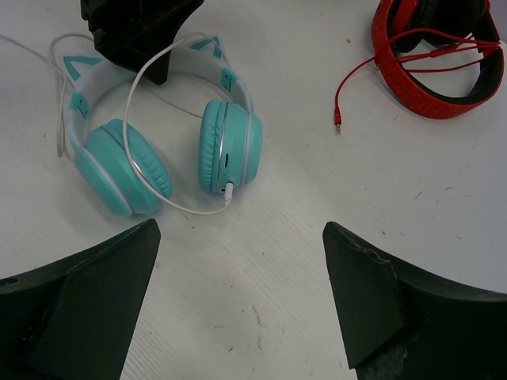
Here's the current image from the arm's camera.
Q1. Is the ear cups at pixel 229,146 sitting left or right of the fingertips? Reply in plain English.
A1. With the gripper as reference, the ear cups at pixel 229,146 sits to the left.

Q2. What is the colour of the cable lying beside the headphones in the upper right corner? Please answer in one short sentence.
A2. The cable is red.

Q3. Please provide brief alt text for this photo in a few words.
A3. Two pairs of headphones on a pale surface

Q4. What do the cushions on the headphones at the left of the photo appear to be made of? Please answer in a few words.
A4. Padded synthetic leather

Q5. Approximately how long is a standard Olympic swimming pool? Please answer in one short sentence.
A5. A standard Olympic swimming pool is 50 metres long.

